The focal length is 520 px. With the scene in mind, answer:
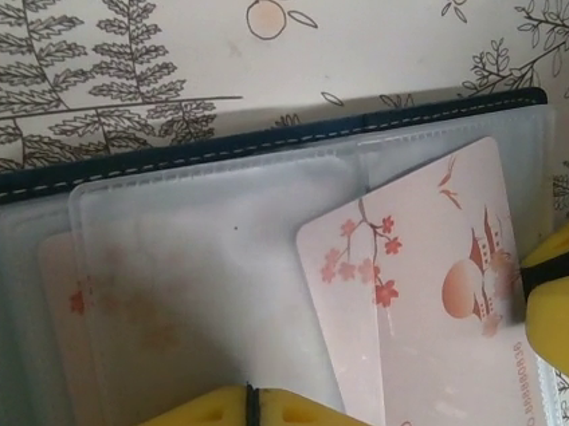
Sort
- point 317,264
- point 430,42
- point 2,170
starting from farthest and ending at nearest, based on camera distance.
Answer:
point 430,42, point 317,264, point 2,170

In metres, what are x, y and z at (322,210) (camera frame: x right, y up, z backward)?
(0.007, 0.000, -0.103)

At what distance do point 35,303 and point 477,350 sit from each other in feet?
0.314

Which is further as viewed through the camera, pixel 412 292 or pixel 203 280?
pixel 412 292

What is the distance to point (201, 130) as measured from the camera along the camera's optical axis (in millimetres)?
98

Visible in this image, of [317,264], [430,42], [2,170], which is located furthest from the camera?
[430,42]

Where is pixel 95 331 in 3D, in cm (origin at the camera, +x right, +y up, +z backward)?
(-3.1, -2.0, -8.4)

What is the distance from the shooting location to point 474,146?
0.403 feet

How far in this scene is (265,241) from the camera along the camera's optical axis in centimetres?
9.7

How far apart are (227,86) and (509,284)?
81mm

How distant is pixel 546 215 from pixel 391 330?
0.067 m

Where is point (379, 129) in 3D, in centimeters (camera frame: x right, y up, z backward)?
(2.0, 1.8, -11.5)

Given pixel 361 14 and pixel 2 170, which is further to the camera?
pixel 361 14

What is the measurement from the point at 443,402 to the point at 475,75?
0.078 m

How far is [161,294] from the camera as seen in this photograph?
0.290ft

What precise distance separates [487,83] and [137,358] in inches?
4.16

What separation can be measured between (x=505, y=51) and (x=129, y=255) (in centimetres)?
10.7

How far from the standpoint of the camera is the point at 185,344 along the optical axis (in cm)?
9.1

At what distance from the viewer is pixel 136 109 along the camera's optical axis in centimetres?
9.1

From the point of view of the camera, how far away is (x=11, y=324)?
0.078 m

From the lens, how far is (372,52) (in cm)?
11.6

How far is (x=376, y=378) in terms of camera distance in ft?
0.362

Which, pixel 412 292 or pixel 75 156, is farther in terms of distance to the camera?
pixel 412 292
